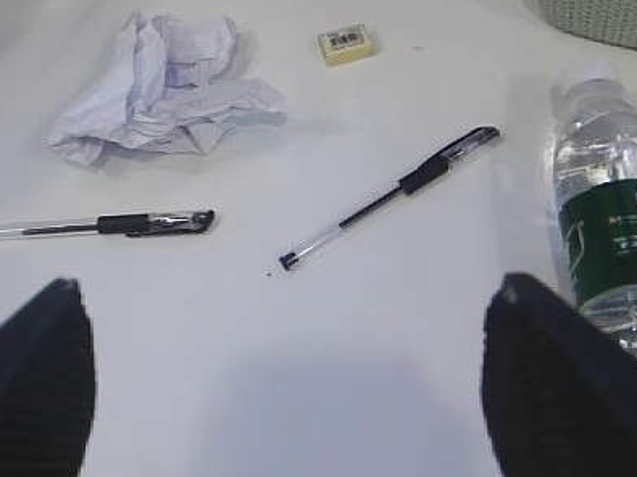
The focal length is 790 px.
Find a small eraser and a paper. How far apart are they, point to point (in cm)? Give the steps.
Small eraser: pixel (349, 42), depth ≈ 52.6 cm
Paper: pixel (160, 99), depth ≈ 46.4 cm
Offset in the image plane ≈ 12.2 cm
Depth offset = 52.6 - 46.4 = 6.2 cm
Distance = sqrt(offset in the image plane^2 + depth offset^2) = sqrt(12.2^2 + 6.2^2) = 13.7 cm
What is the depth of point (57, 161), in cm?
50.5
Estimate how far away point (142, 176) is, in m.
0.488
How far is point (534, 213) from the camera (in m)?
0.437
